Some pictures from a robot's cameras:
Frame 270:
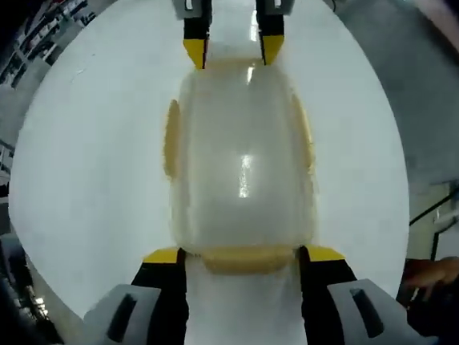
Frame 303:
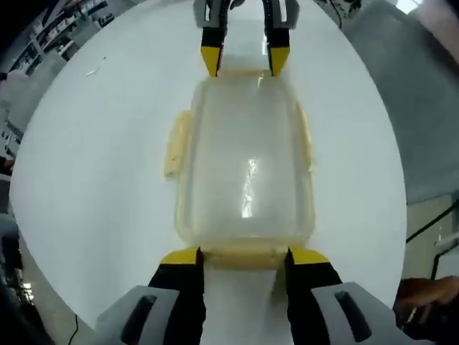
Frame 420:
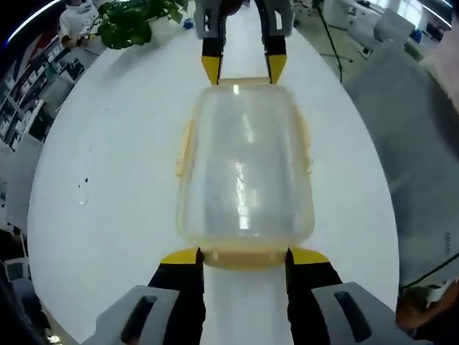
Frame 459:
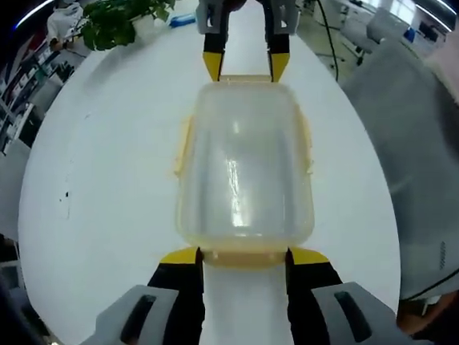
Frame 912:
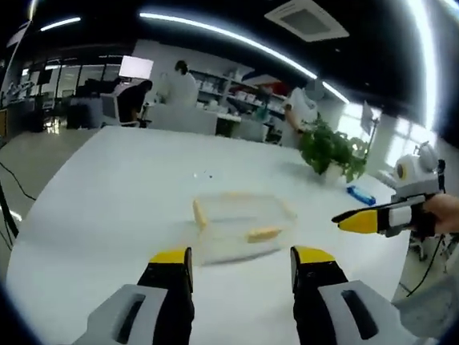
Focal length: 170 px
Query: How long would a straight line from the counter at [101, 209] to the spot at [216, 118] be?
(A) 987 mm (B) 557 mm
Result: A
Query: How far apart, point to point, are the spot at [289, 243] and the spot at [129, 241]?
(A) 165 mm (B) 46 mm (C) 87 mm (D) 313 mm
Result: D
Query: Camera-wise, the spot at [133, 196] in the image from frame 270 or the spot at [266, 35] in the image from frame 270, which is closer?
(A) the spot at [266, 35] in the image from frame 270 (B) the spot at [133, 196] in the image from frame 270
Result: A
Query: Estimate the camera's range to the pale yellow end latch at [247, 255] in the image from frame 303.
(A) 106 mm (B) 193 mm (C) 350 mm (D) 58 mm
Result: A
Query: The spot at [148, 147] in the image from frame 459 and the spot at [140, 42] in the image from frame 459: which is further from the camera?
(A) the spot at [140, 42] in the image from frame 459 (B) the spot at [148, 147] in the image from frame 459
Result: A
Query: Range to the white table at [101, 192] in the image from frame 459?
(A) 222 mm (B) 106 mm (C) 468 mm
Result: A
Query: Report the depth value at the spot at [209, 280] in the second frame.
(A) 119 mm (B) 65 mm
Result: A
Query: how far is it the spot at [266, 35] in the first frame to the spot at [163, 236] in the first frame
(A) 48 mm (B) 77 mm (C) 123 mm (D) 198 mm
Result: D
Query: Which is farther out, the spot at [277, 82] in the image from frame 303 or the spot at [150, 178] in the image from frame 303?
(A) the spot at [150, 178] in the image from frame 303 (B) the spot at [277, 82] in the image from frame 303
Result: B
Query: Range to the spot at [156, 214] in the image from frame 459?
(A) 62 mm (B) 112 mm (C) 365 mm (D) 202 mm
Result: D
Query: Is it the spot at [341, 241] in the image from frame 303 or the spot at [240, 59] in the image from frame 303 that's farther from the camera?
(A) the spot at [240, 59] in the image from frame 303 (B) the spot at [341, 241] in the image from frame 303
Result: A
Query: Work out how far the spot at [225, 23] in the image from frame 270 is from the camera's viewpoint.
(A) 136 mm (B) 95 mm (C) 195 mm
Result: C
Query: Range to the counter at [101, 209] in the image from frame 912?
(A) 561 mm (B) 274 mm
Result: B
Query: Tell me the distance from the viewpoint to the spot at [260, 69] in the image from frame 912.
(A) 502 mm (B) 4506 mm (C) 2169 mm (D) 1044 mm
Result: B
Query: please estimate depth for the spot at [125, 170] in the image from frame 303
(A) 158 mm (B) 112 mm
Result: A
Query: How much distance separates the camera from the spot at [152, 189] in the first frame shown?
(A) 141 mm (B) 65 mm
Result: A
